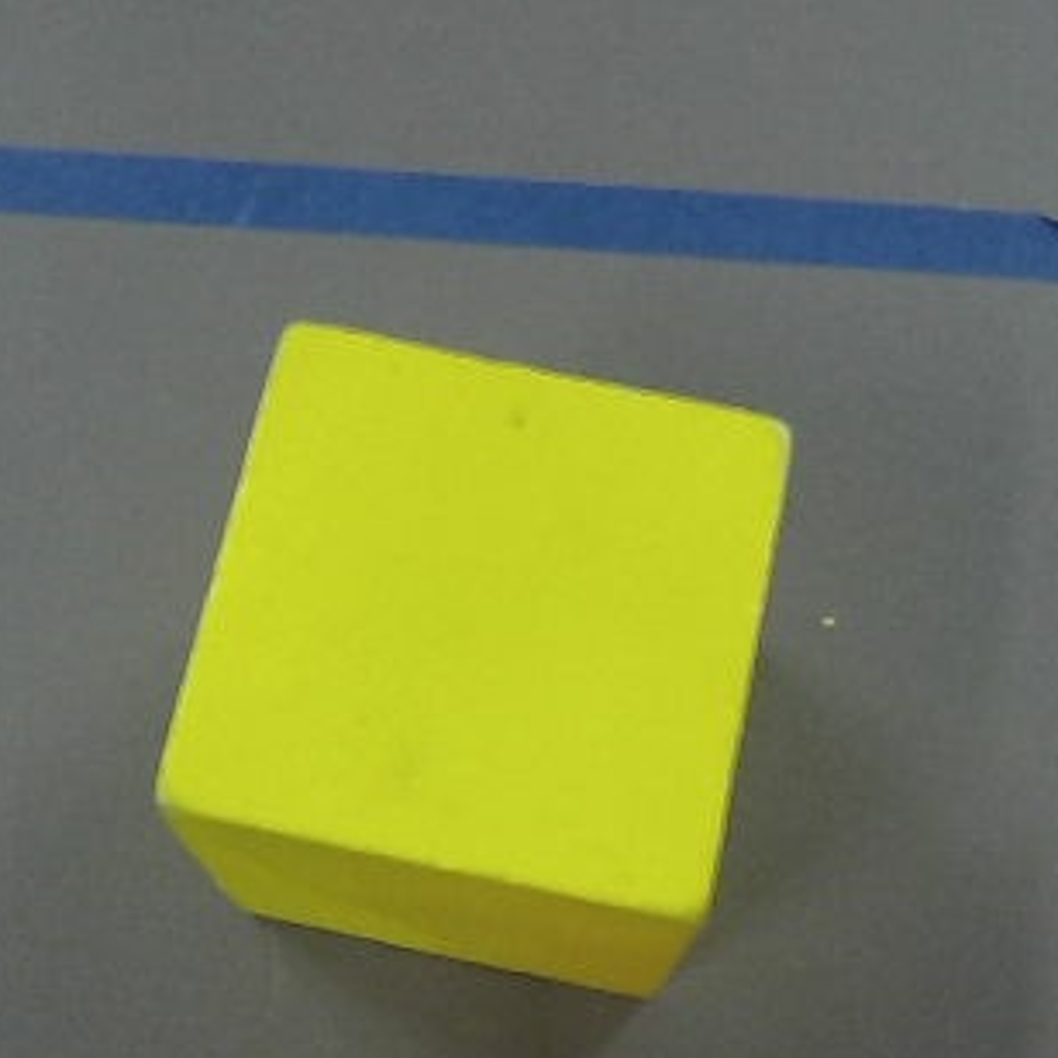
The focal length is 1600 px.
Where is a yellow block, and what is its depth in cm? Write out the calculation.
Location: (456, 721)
Edge pixels: (208, 603), (741, 713)
Apparent size = √((741 - 208)² + (713 - 603)²) = 544 px
True size ≈ 5.0 cm
Depth = focal length · true size / apparent size = 1600 · 5.0 / 544 = 14.7 cm
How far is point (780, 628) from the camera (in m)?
0.204
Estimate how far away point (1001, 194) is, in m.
0.220
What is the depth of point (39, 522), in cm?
20.7
